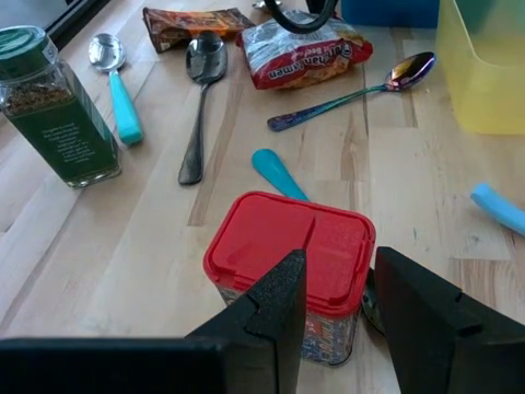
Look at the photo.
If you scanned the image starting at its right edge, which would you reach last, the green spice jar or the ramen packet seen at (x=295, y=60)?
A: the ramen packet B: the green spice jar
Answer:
B
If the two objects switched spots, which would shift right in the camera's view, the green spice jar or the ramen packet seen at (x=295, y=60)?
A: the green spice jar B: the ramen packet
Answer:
A
